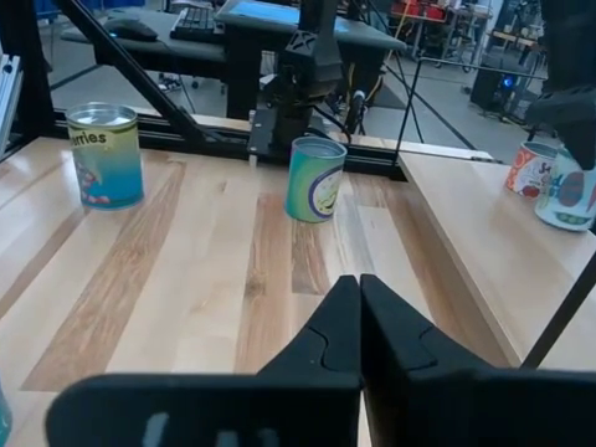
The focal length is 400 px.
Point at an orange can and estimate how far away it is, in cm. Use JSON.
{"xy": [520, 168], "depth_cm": 53.7}
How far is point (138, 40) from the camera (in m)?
0.979
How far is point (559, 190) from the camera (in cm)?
46.2
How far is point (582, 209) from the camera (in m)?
0.460
